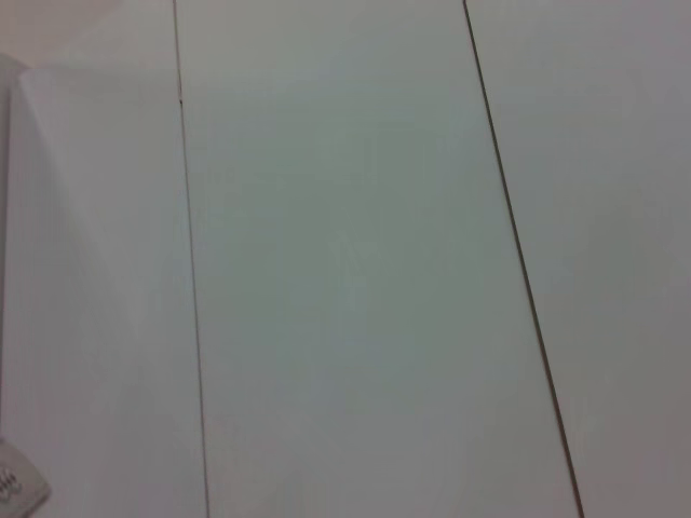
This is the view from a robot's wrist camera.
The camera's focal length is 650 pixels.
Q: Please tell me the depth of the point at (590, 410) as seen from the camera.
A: I'd say 504 mm.
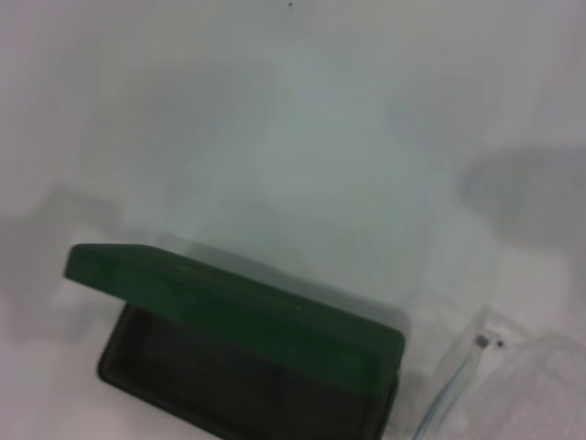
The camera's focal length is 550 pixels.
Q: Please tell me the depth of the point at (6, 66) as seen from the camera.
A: I'd say 452 mm.
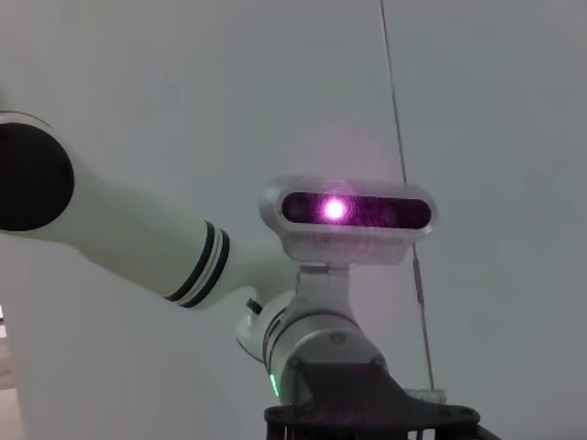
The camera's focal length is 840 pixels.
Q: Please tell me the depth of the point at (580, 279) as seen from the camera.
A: I'd say 738 mm.
